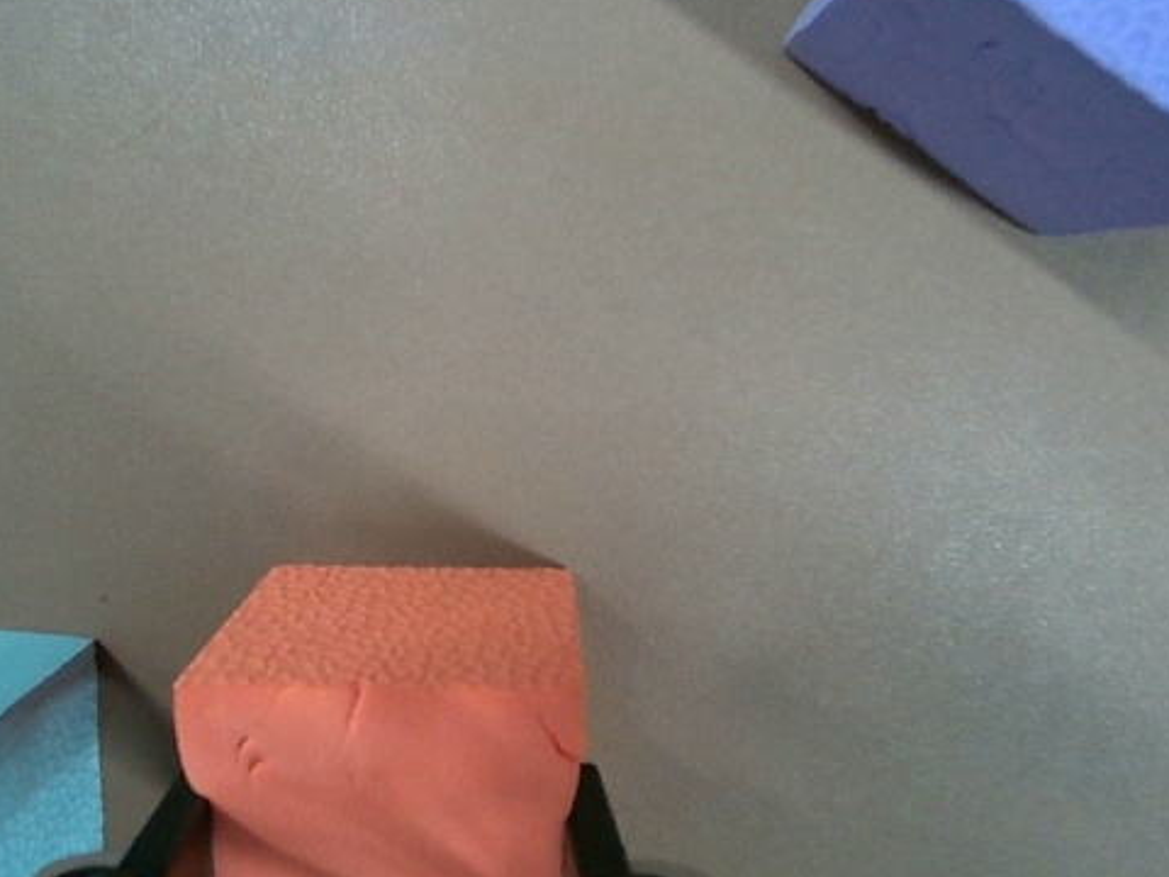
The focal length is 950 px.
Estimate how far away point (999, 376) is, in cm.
17.4
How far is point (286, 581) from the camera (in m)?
0.177
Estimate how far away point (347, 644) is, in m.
0.148
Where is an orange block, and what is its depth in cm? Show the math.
Location: (386, 739)
Endpoints: (215, 811), (566, 811)
Span in pixels = 566 - 215 = 351 px
Real span ≈ 5.2 cm
Depth = focal length × real span / span in pixels = 950 × 5.2 / 351 = 14.1 cm
